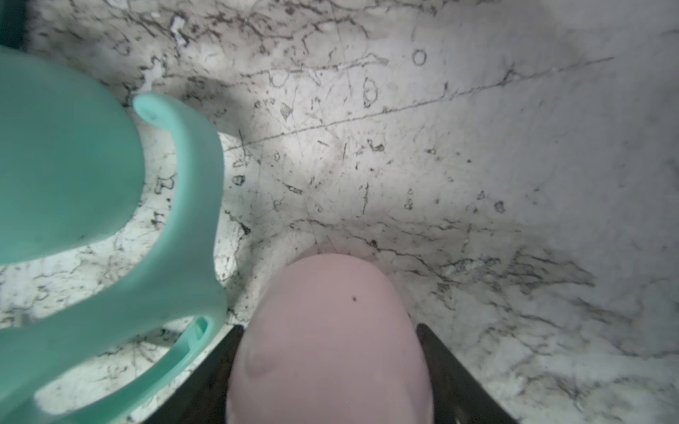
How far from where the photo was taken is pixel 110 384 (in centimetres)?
11.4

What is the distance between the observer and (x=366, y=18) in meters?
0.092

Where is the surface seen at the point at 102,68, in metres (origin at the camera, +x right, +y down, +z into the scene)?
(-0.090, -0.051, 0.094)

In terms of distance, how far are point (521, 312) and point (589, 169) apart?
2.54 inches

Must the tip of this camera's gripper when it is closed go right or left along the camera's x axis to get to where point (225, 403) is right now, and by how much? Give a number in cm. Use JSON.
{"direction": "left", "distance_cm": 3.6}

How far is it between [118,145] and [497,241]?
0.510 ft

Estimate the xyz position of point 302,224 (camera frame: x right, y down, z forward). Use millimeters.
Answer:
(-12, 8, 103)

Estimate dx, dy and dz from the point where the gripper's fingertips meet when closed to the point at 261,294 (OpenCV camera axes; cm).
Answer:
(-3.2, -1.3, 1.1)

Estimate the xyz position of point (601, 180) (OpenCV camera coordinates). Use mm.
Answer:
(115, -10, 101)

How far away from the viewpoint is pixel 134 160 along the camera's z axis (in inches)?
3.68

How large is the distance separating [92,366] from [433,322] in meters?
0.161

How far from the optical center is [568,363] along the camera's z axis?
0.112 metres

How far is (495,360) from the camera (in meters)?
0.112

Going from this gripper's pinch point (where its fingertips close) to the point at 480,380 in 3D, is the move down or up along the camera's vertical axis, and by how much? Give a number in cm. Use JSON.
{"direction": "down", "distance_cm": 2.7}

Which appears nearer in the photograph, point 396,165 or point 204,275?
point 204,275

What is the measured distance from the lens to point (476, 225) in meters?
0.103

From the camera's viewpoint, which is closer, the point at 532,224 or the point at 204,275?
the point at 204,275

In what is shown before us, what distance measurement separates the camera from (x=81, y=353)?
52 mm

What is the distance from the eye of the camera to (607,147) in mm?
99

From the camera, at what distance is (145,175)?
0.325 feet

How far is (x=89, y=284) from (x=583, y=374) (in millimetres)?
233

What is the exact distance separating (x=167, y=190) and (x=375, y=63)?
0.323 feet

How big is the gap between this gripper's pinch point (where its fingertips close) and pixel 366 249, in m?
0.037

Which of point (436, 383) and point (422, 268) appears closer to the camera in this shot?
point (436, 383)

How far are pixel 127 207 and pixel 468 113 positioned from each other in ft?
0.470
